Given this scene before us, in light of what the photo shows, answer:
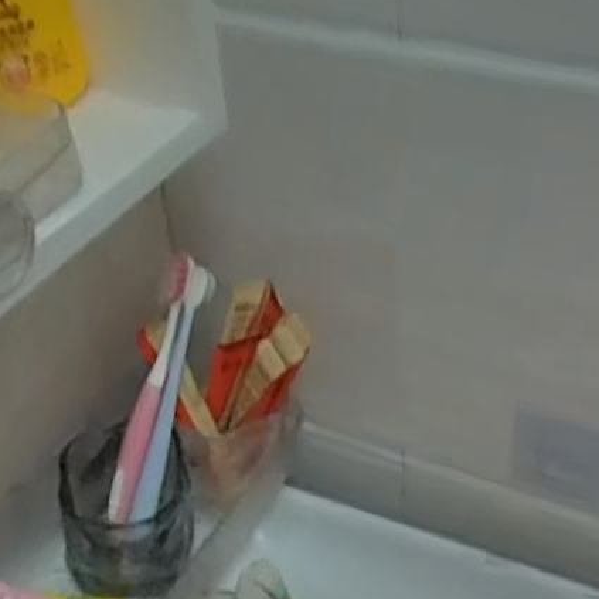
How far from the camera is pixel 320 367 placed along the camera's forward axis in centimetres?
64.8

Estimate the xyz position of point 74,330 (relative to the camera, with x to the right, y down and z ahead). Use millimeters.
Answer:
(-133, 18, 587)

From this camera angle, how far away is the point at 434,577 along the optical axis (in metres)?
0.610

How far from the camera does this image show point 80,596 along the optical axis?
1.804ft

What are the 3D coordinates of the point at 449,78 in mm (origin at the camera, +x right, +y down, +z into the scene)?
(74, -110, 469)

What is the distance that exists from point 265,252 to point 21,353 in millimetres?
154

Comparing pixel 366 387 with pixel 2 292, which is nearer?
pixel 2 292

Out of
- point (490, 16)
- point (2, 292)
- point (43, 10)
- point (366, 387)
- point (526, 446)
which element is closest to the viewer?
point (2, 292)

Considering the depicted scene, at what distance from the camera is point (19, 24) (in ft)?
1.317

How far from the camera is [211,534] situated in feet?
2.141

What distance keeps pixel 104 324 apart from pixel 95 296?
0.018 m

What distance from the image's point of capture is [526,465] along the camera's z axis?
0.583m

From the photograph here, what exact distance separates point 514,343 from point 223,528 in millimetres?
244

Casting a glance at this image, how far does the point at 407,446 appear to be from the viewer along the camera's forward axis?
653 mm

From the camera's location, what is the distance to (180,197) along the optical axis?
58.9cm

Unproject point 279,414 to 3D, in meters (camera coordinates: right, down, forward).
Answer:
(-0.011, 0.069, 0.586)

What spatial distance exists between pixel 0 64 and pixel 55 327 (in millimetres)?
213

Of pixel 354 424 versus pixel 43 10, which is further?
pixel 354 424

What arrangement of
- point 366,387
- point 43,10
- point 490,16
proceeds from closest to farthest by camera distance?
point 43,10 → point 490,16 → point 366,387

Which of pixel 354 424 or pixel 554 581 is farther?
pixel 354 424

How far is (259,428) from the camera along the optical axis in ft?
1.942

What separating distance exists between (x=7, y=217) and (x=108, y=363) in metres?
0.267

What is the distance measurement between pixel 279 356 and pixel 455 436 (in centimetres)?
14.2
